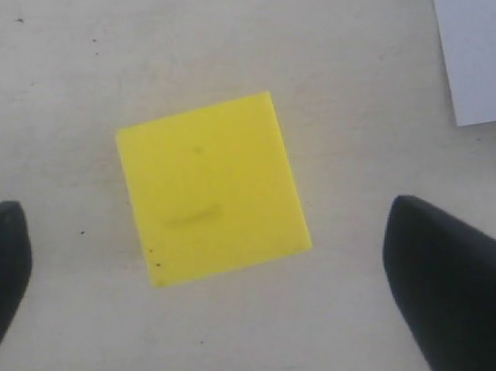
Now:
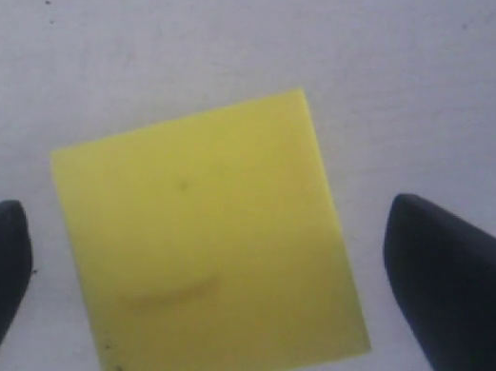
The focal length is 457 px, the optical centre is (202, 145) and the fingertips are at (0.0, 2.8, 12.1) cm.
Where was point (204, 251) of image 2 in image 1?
[211, 191]
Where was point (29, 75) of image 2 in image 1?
[82, 90]
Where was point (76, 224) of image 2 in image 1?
[132, 175]
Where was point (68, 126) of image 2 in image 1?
[110, 124]
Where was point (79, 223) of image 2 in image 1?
[134, 174]
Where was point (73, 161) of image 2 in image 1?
[131, 136]
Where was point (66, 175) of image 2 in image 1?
[126, 144]
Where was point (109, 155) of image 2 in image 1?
[153, 132]
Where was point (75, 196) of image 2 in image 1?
[132, 157]
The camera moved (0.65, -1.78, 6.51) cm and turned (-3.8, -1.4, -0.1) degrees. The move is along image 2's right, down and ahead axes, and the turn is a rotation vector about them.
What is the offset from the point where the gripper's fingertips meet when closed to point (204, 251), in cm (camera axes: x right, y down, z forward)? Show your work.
In image 1: (211, 191)
Lens distortion: small
With the camera's turn undone = (211, 191) rotated by (3.8, 1.4, 0.1) degrees = (222, 161)
Shift in y = 161 - 251 = -90 px
Pixels from centre = 161 - 145 = 16 px
Depth = (focal length · move down - pixels from centre · move ahead) / shift = (457 · (-1.78) - 16 · 6.51) / (-90) = (-813.46 - 104.16) / (-90) = -917.62 / (-90) = 10.2 cm
Right of the camera = (x - centre x) · depth / focal length = (204 - 202) · 10.2 / 457 = 0.0 cm
Down from the camera = (y - centre y) · depth / focal length = (251 - 145) · 10.2 / 457 = 2.4 cm
From the fingertips = (right, down, depth) - fingertips = (0.0, 2.4, 10.2) - (0.0, 2.8, 12.1) = (0.0, -0.4, -1.9) cm
Between the fingers? maybe
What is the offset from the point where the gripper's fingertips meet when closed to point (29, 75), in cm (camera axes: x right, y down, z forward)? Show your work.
In image 1: (82, 90)
Lens distortion: small
With the camera's turn undone = (82, 90) rotated by (3.8, 1.4, 0.1) degrees = (93, 59)
Shift in x = 93 - 29 = 64 px
Pixels from centre = 93 - 202 = -109 px
Depth = (focal length · move right - pixels from centre · move ahead) / shift = (457 · 0.65 - (-109) · 6.51) / 64 = (297.05 - (-709.59)) / 64 = 1006.64 / 64 = 15.7 cm
Right of the camera = (x - centre x) · depth / focal length = (29 - 202) · 15.7 / 457 = -5.9 cm
Down from the camera = (y - centre y) · depth / focal length = (75 - 145) · 15.7 / 457 = -2.4 cm
From the fingertips = (right, down, depth) - fingertips = (-5.9, -2.4, 15.7) - (0.0, 2.8, 12.1) = (-5.9, -5.2, 3.6) cm
Between the fingers? no
